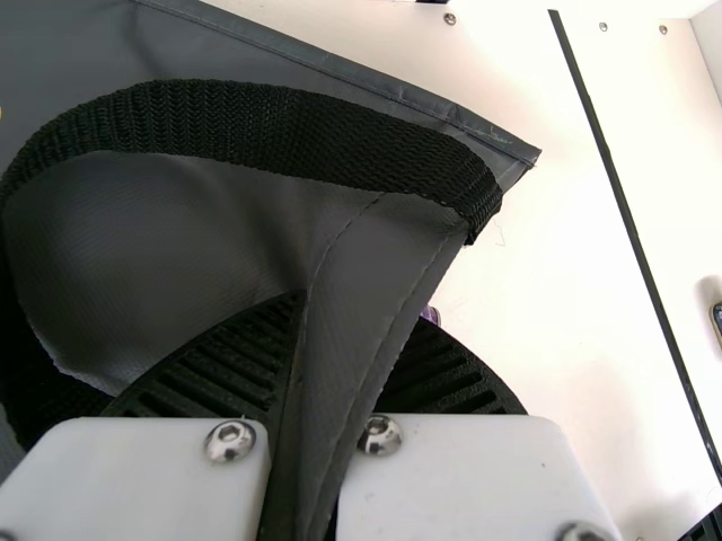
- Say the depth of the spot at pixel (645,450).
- 454 mm
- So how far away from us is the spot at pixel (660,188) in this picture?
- 552 mm
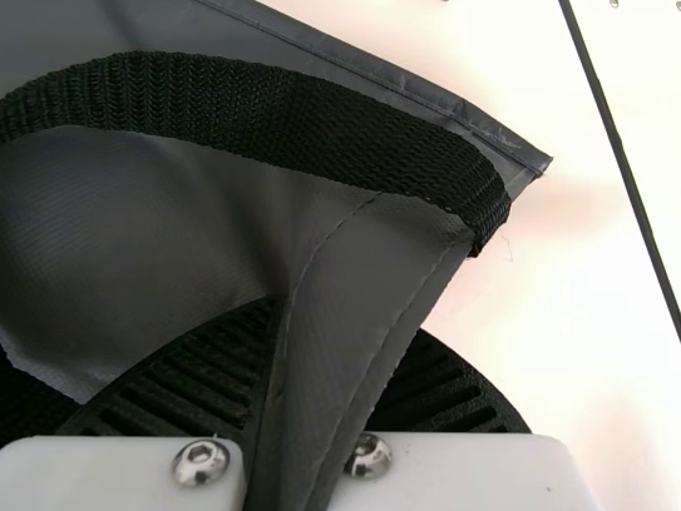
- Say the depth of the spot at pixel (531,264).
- 437 mm
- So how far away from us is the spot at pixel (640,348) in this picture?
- 470 mm
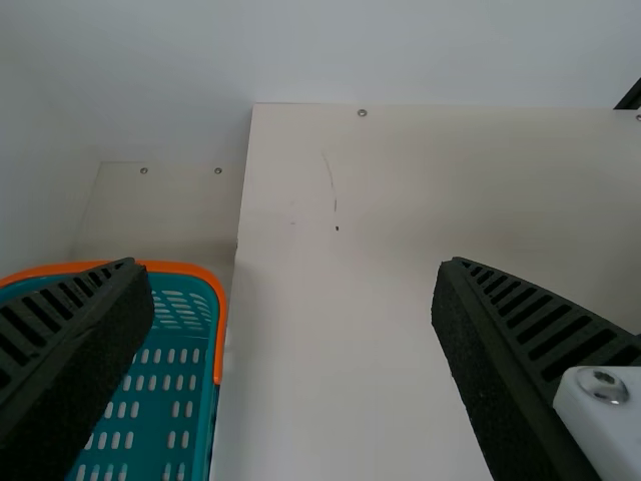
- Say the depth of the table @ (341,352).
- 434 mm
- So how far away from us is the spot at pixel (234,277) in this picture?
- 474 mm
